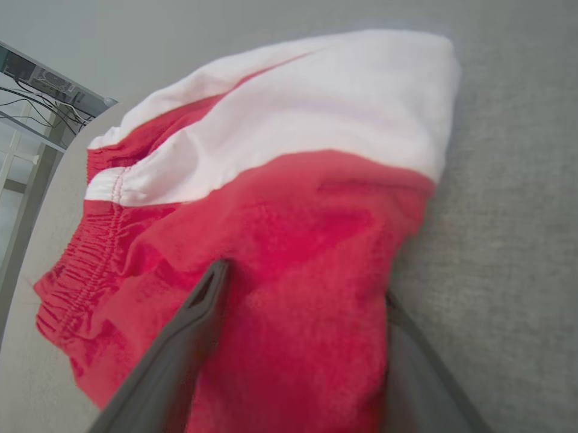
range to point 447,344:
8 cm
range to point 186,188:
12 cm
range to point 499,273:
8 cm
range to point 108,206:
13 cm
range to point 71,390:
18 cm
range to point 519,52:
10 cm
distance from camera to point 557,288:
7 cm
